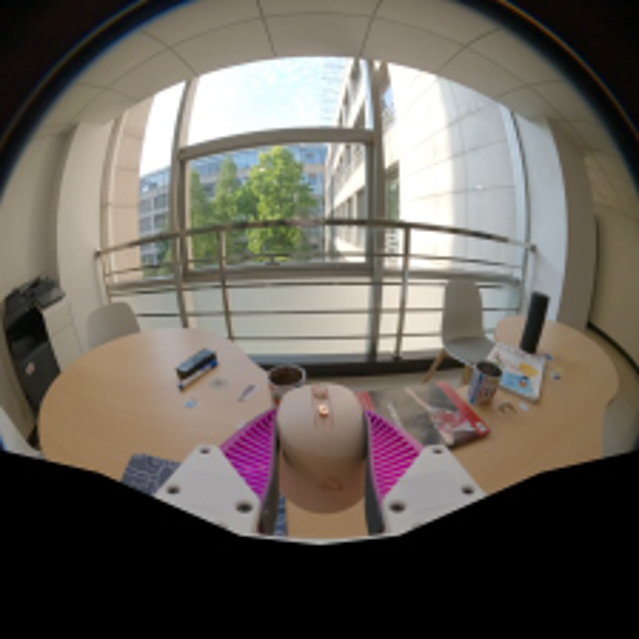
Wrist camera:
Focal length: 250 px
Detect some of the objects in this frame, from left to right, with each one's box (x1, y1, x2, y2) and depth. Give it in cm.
blue patterned cloth: [123, 454, 288, 536], 28.3 cm
brown cup: [268, 365, 305, 405], 49.6 cm
red magazine: [357, 382, 491, 448], 45.4 cm
grey chair: [422, 280, 494, 382], 137.4 cm
brown cup: [468, 359, 502, 405], 47.6 cm

